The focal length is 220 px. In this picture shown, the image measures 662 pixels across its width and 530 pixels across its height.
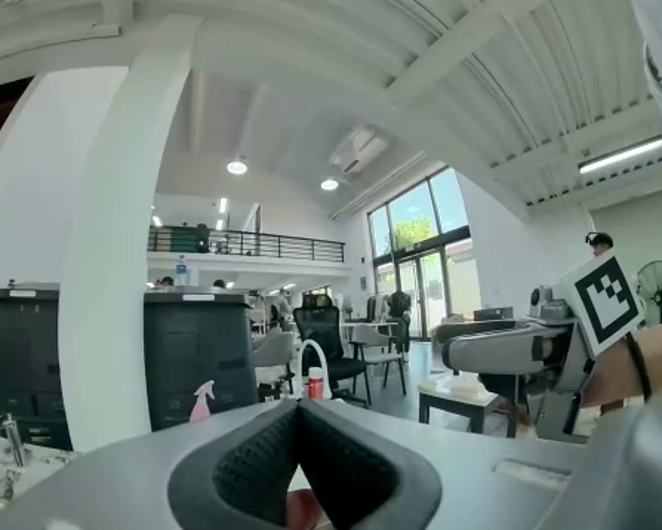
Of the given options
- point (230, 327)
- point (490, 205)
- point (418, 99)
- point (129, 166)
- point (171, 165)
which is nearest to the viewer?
point (129, 166)

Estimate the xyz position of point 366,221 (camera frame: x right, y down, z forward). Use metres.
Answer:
(1.206, -1.481, 7.581)

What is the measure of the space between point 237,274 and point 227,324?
5832 mm

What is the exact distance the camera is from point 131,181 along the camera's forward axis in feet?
1.787

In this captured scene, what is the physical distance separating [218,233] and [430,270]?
6.056 m

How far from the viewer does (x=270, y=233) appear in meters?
6.840

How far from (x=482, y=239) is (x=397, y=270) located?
264.0cm

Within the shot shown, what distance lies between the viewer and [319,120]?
4931 millimetres

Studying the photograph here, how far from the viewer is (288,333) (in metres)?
1.729

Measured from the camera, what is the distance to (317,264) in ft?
23.956

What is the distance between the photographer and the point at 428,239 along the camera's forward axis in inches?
228.60

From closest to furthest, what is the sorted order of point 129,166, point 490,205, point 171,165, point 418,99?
point 129,166 → point 418,99 → point 490,205 → point 171,165

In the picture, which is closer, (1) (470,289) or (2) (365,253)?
(1) (470,289)

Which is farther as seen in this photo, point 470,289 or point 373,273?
point 373,273

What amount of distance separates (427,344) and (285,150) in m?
6.373

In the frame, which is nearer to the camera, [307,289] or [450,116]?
[450,116]

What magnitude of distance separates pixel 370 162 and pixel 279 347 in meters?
6.182

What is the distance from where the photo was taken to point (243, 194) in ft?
20.635

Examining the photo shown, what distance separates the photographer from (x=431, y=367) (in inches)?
128.95

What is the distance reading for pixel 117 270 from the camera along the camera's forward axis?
479mm

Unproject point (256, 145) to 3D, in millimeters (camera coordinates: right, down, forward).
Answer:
(-1894, -3243, 5482)

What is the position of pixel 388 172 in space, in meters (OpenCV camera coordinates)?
(1.578, -2.504, 5.894)

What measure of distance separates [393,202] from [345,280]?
119.98 inches
